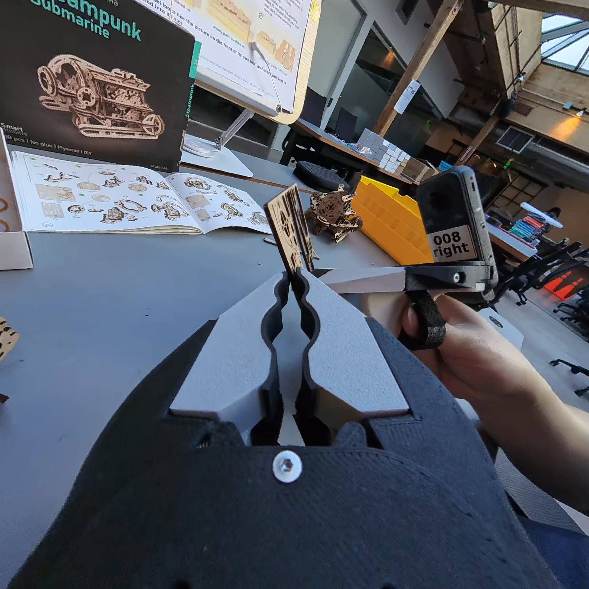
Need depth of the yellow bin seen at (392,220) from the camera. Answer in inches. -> It's 21.9 inches away.
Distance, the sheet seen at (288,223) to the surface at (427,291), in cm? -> Estimated: 11.0 centimeters.
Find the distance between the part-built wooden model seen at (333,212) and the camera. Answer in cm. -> About 45.9 centimeters from the camera.
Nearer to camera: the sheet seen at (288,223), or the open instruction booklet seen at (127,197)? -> The sheet is in front.
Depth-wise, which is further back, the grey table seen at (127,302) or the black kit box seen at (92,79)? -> The black kit box sits farther back.
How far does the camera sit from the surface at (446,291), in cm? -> 18.7 centimeters, roughly.
